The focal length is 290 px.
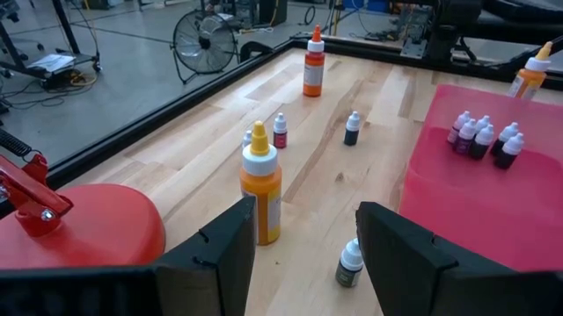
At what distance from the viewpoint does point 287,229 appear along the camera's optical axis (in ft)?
0.945

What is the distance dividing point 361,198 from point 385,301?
9.85 inches

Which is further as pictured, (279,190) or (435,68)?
(435,68)

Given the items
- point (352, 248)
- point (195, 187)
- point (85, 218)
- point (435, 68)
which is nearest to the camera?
point (352, 248)

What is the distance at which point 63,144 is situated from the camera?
56.02 inches

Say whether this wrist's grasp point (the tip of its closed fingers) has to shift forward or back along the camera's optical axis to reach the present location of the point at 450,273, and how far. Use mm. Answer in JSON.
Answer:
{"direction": "back", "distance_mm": 54}

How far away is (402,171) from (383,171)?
26mm

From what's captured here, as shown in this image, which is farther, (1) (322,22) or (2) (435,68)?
(1) (322,22)

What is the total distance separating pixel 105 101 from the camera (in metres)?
1.778

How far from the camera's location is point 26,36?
239.4 centimetres

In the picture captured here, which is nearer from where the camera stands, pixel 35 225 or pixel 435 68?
pixel 35 225

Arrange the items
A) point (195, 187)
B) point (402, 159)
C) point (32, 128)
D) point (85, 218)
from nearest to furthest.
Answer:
point (85, 218), point (195, 187), point (402, 159), point (32, 128)

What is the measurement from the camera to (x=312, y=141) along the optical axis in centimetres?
41.5

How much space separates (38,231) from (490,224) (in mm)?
427

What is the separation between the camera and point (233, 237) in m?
0.075

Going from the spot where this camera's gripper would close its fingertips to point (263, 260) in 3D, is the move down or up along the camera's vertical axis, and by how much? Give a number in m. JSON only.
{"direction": "down", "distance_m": 0.072}

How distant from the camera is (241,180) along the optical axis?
0.233 m

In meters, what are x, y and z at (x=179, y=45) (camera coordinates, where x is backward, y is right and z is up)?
(-1.564, -0.580, 0.639)

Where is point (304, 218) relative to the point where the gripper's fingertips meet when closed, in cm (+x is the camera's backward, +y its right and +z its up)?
(-19.0, 1.2, -4.2)

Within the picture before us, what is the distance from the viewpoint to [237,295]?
3.17 inches

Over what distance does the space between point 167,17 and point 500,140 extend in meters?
3.156

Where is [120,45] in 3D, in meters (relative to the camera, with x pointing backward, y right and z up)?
(-2.558, -1.478, 1.049)

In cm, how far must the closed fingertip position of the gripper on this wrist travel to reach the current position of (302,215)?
19.8

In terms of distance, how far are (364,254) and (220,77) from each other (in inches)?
20.95

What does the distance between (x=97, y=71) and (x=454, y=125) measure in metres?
2.407

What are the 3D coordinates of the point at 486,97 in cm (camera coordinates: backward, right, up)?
(-39.2, 28.2, 8.7)

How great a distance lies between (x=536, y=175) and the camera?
1.175 ft
